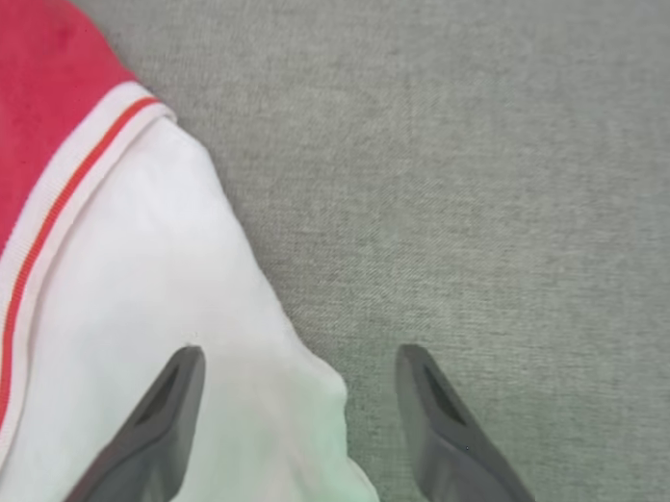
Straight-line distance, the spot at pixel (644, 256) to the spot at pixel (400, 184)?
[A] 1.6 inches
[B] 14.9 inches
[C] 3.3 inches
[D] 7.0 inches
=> C
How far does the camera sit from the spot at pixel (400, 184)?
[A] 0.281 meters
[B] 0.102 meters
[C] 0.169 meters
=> C
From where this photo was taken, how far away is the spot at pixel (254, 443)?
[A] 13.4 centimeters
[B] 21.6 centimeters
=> A
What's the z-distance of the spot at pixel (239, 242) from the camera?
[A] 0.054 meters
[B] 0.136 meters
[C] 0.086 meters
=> B
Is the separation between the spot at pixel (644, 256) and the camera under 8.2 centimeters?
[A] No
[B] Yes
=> A
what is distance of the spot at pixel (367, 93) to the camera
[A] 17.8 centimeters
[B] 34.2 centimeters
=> A
